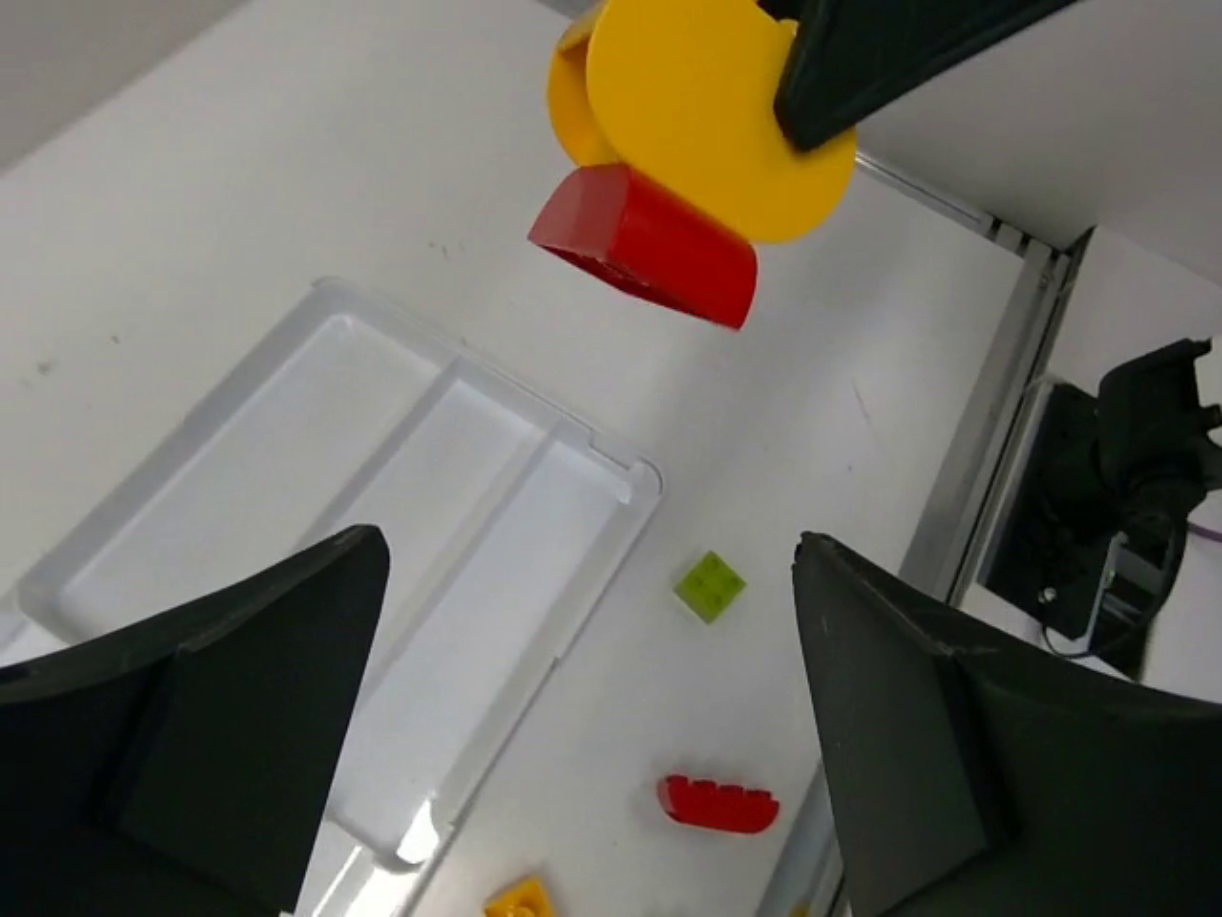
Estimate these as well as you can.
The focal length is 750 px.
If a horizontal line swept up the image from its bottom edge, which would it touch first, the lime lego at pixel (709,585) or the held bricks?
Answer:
The lime lego
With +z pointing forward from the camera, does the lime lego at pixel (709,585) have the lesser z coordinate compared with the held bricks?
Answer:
No
